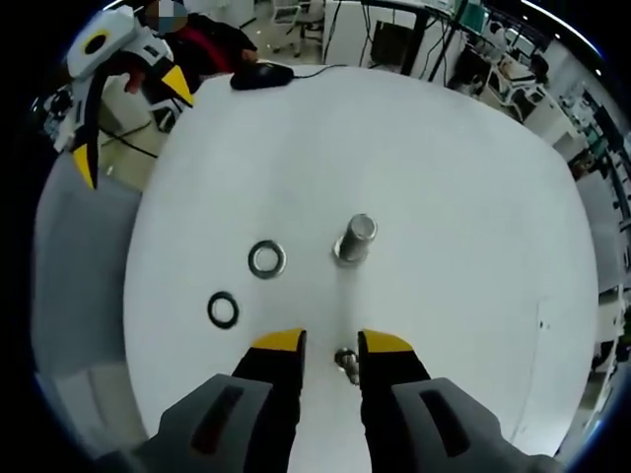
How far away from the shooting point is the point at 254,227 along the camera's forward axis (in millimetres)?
192

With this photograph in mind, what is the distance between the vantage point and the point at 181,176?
20.9 cm

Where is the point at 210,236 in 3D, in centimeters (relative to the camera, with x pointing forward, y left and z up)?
(18.8, 11.2, 0.3)

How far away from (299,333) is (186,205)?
19.2 centimetres

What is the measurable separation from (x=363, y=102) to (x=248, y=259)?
26.1 cm

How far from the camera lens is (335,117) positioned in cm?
24.0

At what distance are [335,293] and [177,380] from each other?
19.5 centimetres

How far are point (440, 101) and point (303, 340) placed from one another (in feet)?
1.369

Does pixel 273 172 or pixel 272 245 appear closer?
pixel 272 245

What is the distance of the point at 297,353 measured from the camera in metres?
0.079

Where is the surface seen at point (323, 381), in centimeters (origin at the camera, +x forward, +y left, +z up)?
(15.2, -0.1, -12.3)

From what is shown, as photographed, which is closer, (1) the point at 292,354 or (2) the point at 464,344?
(1) the point at 292,354

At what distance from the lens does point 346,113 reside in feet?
0.797

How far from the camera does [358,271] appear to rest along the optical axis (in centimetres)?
18.3

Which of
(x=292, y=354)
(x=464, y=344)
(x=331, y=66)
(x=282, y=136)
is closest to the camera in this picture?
(x=292, y=354)

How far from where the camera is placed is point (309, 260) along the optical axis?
0.185m

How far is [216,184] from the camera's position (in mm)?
205

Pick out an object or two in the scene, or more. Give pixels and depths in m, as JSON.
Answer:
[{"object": "small bolt", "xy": [345, 364], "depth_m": 0.144}]
